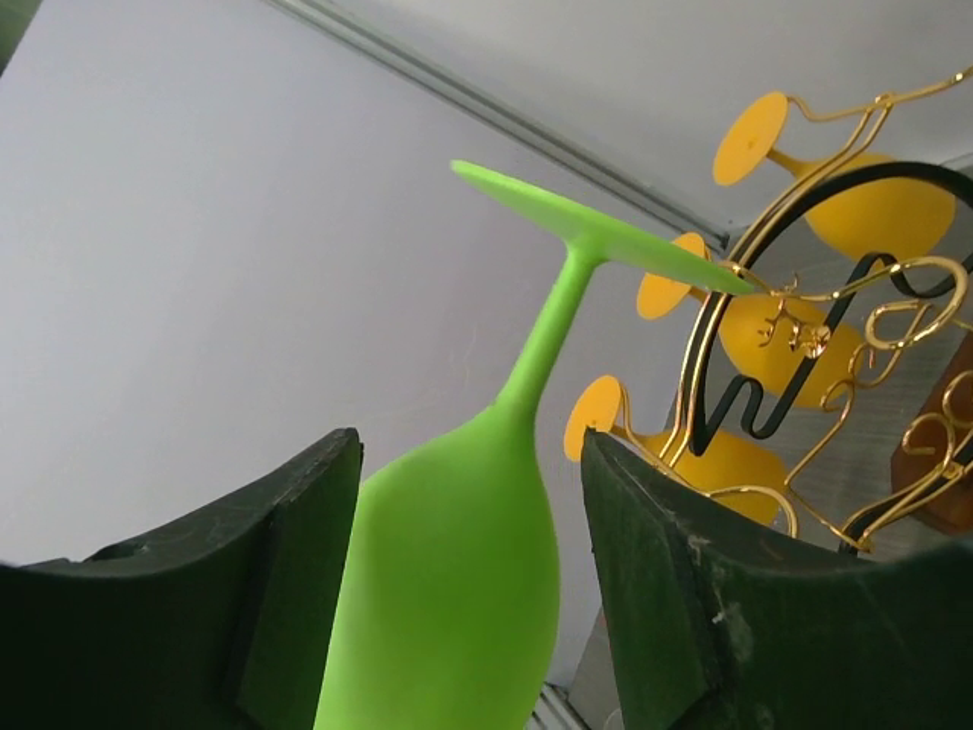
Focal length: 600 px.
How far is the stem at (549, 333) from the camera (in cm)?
14.7
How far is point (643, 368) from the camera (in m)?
0.921
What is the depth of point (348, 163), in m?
0.792
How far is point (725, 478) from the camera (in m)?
0.475
